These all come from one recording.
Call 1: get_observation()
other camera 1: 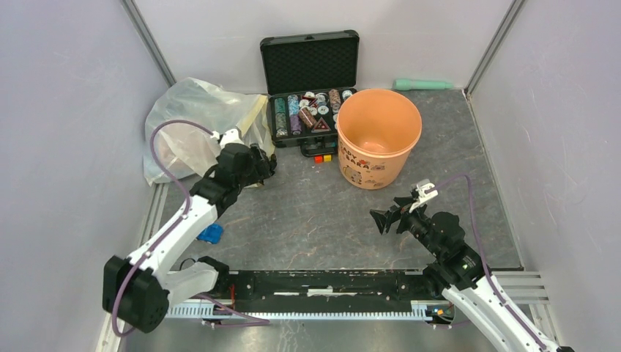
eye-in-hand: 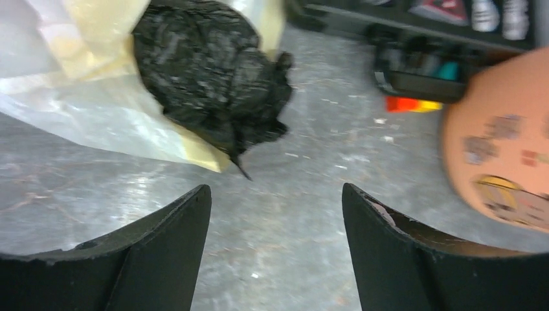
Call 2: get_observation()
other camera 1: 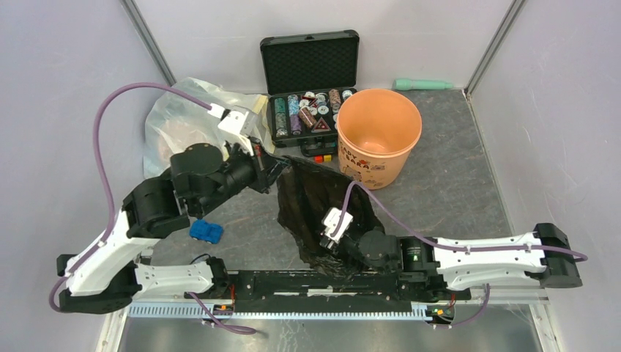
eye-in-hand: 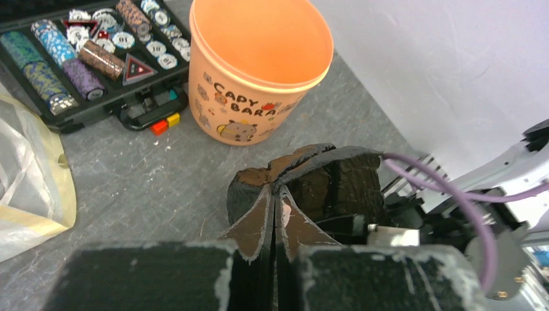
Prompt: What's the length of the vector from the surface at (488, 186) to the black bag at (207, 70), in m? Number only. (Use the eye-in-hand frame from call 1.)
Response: 0.321

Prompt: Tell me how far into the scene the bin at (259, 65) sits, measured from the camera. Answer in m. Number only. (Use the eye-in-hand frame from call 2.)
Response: 0.620

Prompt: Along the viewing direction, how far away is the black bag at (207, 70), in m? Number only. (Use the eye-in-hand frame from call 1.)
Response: 0.240

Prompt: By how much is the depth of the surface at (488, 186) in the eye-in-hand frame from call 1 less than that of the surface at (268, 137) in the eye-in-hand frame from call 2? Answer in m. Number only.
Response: 0.310

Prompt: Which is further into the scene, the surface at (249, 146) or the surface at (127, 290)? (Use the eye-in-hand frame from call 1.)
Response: surface at (249, 146)

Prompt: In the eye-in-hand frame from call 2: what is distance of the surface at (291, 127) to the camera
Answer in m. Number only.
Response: 0.683

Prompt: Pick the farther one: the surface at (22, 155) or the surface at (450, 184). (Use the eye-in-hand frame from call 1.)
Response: surface at (450, 184)

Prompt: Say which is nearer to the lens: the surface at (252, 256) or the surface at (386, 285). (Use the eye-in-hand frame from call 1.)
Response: surface at (386, 285)

